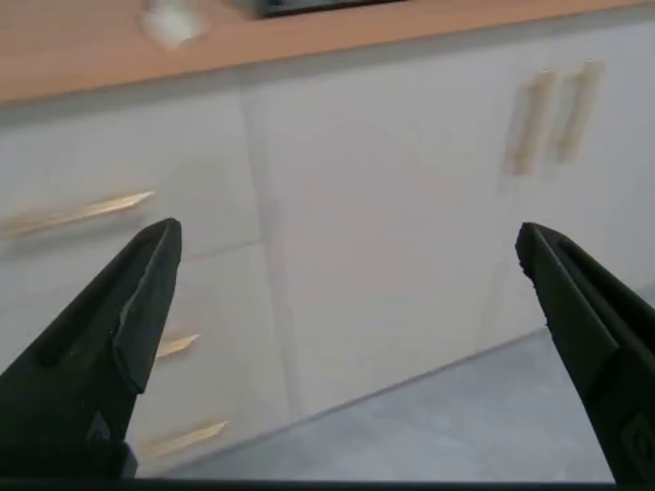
Can you tell how far the spot at (377,277) is from the camera? Somewhere near 75.7 centimetres.
quick check: the spot at (382,199) or the spot at (3,418) closer to cam? The spot at (3,418) is nearer.
How much more remote from the camera is the spot at (605,179) than the spot at (523,130)? Something like 14.9 centimetres.
Checking: how far is the spot at (573,217) from my camera right now? Estimated at 87.4 centimetres.
Distance of the spot at (389,321) from the lens? Approximately 84.2 centimetres.
